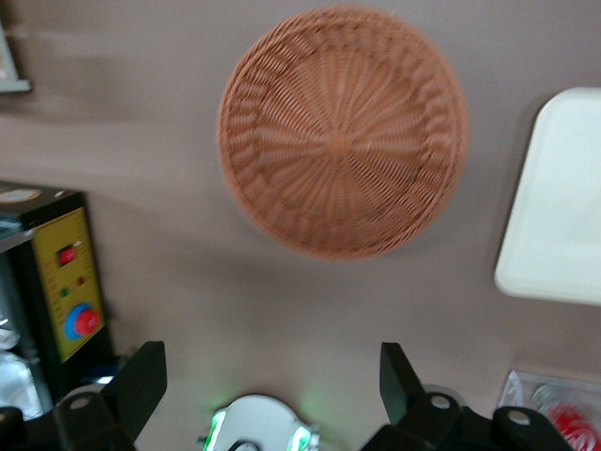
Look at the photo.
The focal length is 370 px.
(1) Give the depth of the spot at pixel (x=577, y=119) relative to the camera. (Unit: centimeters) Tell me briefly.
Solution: In camera coordinates, the spot at pixel (x=577, y=119) has a depth of 41.9 centimeters.
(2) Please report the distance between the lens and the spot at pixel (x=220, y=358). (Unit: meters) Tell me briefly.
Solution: From the viewpoint of this photo, the spot at pixel (x=220, y=358) is 0.663 meters away.
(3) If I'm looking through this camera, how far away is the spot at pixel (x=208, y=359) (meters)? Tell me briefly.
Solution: The distance between the lens and the spot at pixel (x=208, y=359) is 0.668 meters.
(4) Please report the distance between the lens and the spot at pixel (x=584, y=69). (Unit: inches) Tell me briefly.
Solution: The depth of the spot at pixel (x=584, y=69) is 15.8 inches.
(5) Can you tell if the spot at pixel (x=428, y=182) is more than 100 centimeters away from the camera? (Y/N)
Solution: N
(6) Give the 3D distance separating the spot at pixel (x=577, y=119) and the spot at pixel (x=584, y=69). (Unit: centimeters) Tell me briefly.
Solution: Between the spot at pixel (x=577, y=119) and the spot at pixel (x=584, y=69), the distance is 5.3 centimeters.
